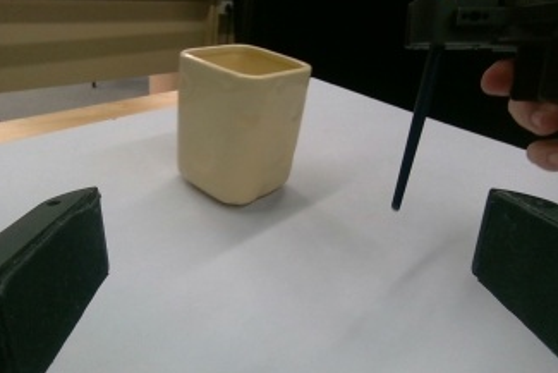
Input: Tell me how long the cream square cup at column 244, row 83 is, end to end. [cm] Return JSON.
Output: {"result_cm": 14.1}
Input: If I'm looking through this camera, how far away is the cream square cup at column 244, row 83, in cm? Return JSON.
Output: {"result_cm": 25.2}
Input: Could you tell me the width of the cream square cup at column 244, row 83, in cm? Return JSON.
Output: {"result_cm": 9.8}
